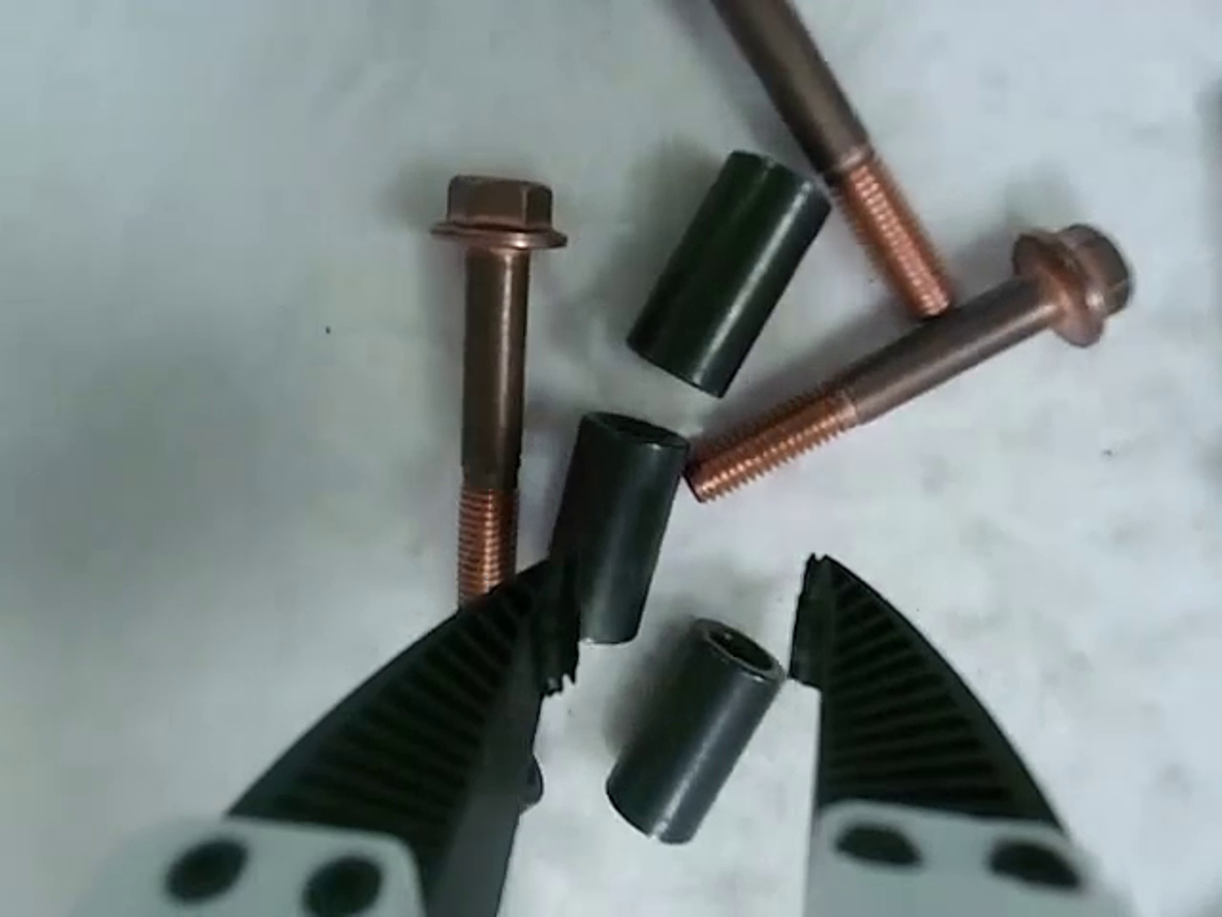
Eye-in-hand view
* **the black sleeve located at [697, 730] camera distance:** 13.4 cm
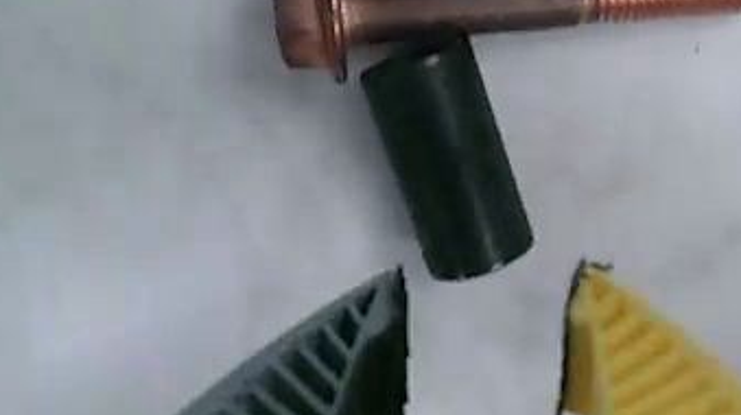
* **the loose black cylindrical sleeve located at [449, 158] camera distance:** 14.8 cm
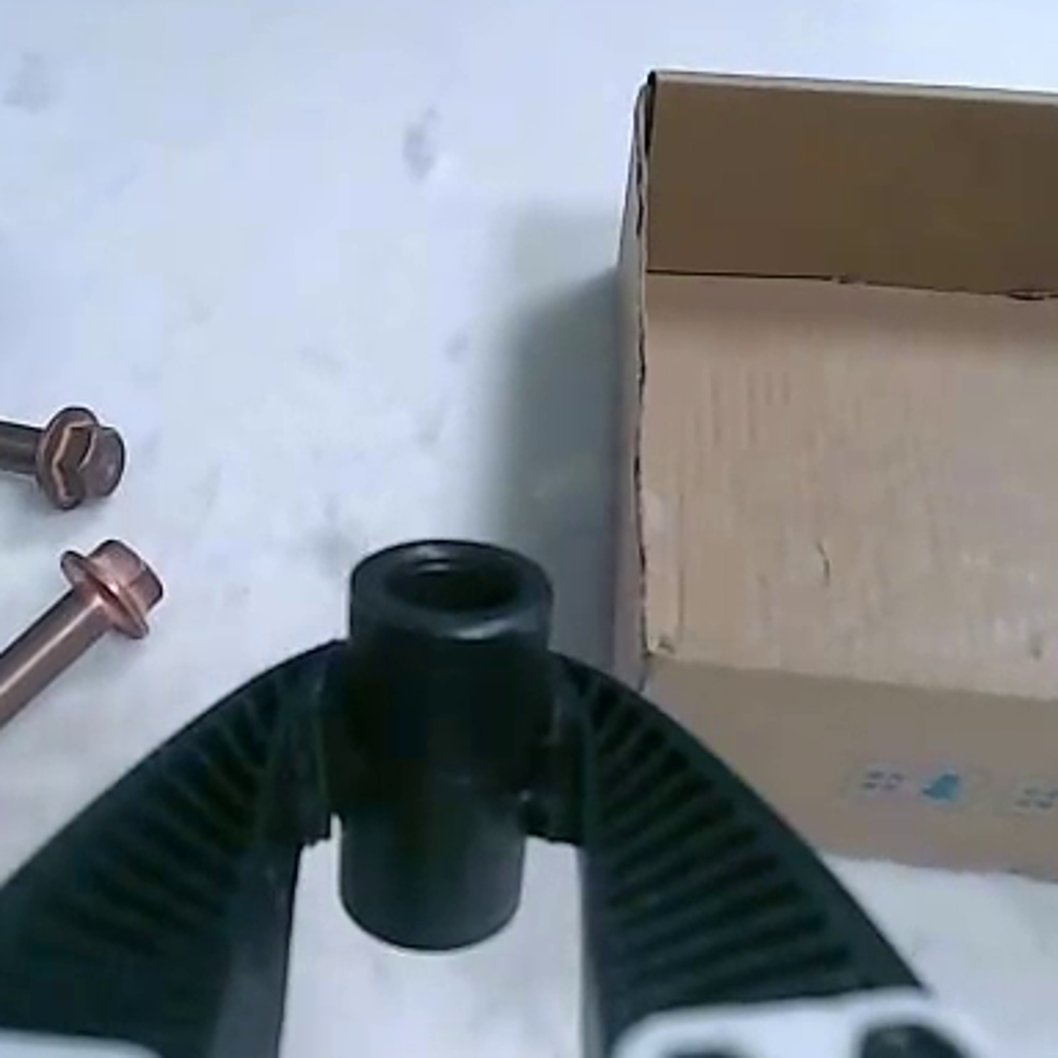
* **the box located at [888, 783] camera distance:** 17.5 cm
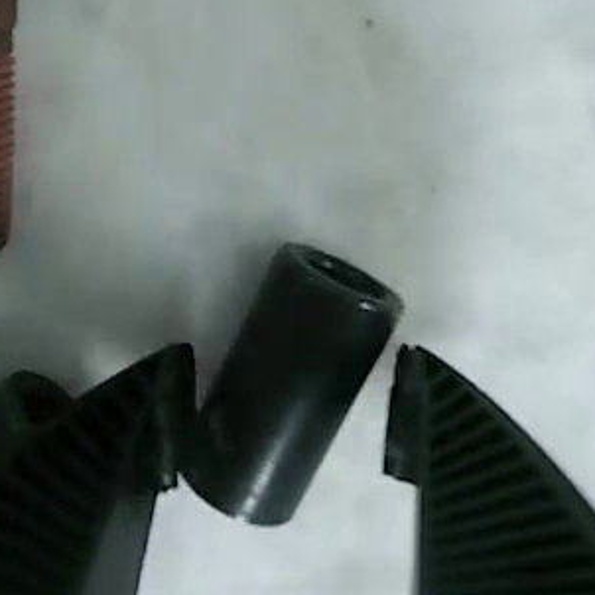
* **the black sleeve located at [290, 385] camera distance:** 10.8 cm
